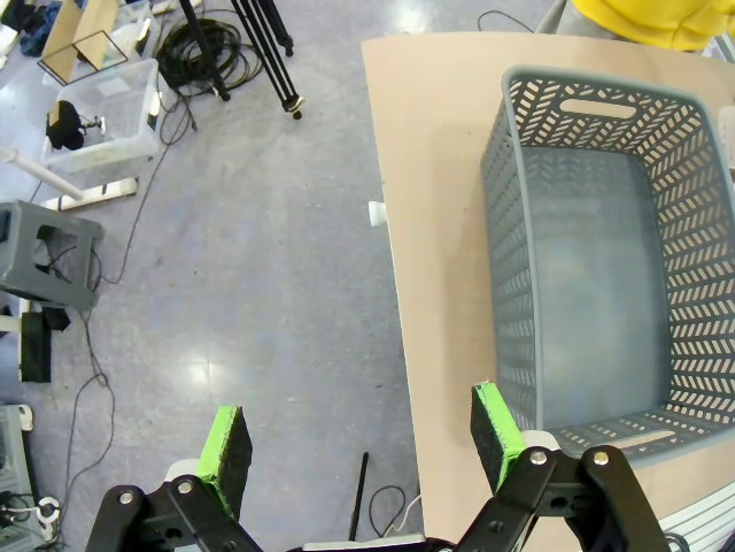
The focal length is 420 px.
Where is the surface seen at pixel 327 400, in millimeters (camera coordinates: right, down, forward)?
(-116, 367, 1213)

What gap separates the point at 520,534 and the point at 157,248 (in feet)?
4.807

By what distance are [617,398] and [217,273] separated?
3.936 feet

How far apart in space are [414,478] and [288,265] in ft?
2.517

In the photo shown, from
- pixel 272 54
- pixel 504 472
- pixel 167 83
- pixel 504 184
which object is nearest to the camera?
pixel 504 472

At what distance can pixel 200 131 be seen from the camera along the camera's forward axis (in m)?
1.378

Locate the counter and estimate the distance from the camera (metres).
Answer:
(435,173), 0.396 metres

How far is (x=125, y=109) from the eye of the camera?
55.16 inches

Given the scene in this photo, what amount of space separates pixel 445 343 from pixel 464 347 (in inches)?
0.74

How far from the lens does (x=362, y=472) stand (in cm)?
116.6

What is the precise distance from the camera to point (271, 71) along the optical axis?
1139 millimetres

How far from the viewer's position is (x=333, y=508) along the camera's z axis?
115.8 cm

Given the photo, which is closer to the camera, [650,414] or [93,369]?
[650,414]

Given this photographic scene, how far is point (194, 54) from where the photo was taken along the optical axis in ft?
4.741

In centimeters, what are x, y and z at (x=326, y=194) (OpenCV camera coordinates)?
(-12.7, -26.9, 131.2)

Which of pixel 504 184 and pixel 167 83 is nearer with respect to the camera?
pixel 504 184

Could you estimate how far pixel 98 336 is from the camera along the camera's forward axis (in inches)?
50.38

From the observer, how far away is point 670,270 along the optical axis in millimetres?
356
